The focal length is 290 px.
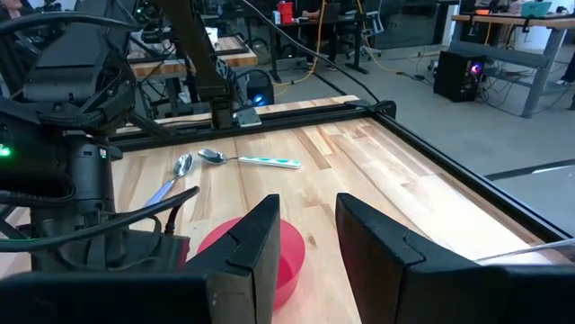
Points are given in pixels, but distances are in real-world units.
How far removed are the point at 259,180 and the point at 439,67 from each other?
139.98 inches

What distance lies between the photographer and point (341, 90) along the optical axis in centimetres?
360.6

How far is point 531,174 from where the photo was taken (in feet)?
6.563

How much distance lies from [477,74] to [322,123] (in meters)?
3.191

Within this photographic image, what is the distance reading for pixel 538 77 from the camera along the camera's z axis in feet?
8.861

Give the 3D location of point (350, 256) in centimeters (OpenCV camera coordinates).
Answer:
(2.0, 2.9, 8.9)

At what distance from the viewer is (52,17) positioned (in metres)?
0.236

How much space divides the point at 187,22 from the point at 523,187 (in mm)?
2235

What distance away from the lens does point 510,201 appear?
16.14 inches

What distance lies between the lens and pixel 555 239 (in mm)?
352

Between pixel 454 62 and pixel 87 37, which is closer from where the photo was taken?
pixel 87 37

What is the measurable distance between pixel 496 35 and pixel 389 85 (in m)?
1.243

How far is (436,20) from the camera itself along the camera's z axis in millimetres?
5152

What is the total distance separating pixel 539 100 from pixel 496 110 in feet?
1.363

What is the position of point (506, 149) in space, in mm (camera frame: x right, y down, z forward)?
(1742, -78, 2299)

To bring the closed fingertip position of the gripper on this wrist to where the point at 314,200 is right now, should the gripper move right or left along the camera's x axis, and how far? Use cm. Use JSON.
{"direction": "right", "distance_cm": 3.5}

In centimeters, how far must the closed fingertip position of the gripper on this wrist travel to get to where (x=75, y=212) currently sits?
20.1

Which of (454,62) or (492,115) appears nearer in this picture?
(492,115)

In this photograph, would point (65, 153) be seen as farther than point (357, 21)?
No

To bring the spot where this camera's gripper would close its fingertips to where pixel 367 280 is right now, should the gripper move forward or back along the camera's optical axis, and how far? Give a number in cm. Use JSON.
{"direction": "back", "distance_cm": 3.1}

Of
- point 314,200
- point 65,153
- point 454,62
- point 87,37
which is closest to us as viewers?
point 65,153

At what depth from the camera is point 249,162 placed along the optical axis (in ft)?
1.893

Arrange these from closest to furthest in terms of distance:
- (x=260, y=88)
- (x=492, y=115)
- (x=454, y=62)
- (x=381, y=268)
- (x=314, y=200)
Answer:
(x=381, y=268) → (x=314, y=200) → (x=260, y=88) → (x=492, y=115) → (x=454, y=62)

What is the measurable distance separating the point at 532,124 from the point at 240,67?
2.734 metres

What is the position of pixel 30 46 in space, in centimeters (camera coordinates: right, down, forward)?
(-45.7, -20.3, 52.1)

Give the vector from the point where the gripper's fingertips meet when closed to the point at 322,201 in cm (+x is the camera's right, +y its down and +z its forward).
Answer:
(4.7, 4.6, 35.0)

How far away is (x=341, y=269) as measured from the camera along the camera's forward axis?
1.128ft
